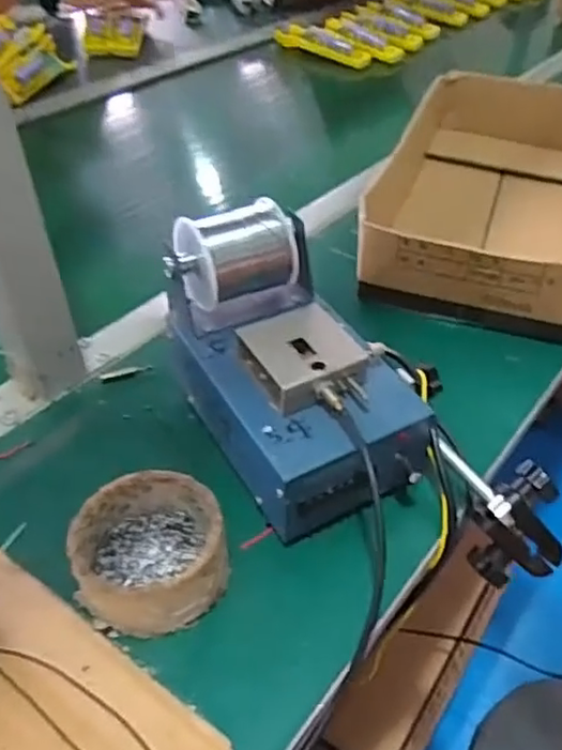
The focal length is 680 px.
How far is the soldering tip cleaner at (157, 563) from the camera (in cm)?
40.3
